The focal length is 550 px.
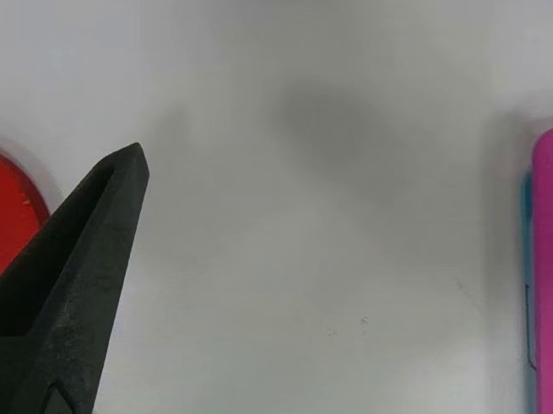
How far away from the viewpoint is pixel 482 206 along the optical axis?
16.2cm

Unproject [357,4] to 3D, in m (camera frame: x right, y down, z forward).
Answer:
(0.025, -0.063, 0.165)

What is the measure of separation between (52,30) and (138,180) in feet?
0.29

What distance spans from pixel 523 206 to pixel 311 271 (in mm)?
68

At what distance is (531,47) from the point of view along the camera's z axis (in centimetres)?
15.9

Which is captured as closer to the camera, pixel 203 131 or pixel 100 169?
pixel 100 169

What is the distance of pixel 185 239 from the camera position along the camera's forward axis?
0.570 feet

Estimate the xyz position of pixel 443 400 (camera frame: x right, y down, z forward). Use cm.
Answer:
(5.1, 5.9, 16.5)

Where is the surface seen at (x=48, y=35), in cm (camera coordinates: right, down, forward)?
(-7.3, -5.5, 17.8)

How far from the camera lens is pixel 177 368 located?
17.5 centimetres

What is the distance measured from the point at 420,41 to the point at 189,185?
85 millimetres

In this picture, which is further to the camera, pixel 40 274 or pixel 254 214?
pixel 254 214

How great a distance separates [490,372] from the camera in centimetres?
16.3

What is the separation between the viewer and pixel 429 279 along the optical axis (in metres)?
0.17

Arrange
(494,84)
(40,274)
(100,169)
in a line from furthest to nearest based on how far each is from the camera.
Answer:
(494,84), (100,169), (40,274)

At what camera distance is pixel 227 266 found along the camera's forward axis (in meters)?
0.17

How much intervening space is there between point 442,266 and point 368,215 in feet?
0.09

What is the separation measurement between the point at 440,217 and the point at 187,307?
83mm

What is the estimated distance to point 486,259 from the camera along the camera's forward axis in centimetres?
16.2

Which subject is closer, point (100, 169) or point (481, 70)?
point (100, 169)

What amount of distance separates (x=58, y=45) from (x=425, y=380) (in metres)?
0.16

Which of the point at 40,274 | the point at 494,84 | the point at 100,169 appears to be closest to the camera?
the point at 40,274

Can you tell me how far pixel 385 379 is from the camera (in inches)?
6.58
